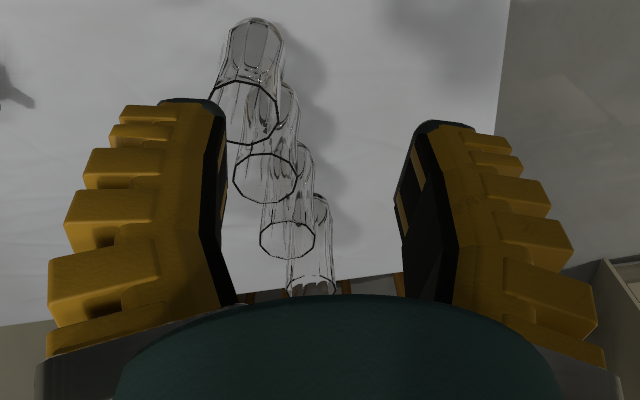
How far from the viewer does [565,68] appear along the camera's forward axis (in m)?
1.316

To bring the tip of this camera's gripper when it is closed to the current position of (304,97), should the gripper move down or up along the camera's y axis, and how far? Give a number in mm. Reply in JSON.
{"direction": "up", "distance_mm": 122}

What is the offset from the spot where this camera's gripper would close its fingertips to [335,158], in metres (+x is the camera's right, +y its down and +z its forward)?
(0.022, -0.052, 0.472)

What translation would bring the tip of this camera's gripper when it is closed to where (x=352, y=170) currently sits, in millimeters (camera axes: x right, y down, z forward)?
(47, -36, 487)

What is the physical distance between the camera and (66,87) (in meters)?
0.506

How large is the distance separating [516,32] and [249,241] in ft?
3.426

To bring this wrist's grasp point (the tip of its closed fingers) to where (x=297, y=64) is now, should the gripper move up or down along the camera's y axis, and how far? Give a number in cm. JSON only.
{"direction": "up", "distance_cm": 15.4}

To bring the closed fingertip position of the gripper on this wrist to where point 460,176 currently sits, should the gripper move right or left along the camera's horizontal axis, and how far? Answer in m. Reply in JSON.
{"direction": "right", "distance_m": 0.033}

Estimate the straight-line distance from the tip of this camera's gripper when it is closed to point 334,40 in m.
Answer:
0.403

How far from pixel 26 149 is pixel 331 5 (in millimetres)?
443

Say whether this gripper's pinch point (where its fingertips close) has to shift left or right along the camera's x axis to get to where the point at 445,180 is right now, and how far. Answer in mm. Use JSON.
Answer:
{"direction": "right", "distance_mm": 30}

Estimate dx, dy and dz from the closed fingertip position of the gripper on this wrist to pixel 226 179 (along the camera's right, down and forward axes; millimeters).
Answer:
(-27, 0, 5)

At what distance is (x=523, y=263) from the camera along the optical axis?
78 millimetres

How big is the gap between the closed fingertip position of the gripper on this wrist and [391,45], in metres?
0.415

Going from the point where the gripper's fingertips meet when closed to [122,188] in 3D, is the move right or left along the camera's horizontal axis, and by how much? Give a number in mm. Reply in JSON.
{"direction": "left", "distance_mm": 40}

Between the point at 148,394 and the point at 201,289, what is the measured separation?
0.075 ft

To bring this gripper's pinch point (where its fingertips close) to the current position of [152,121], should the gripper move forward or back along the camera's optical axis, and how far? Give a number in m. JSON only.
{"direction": "back", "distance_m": 0.018}

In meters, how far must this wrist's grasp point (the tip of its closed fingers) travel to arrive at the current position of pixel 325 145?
0.462

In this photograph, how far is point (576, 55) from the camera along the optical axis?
128.9 cm

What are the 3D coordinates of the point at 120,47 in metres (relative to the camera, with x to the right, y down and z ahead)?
(-0.226, -0.173, 0.476)
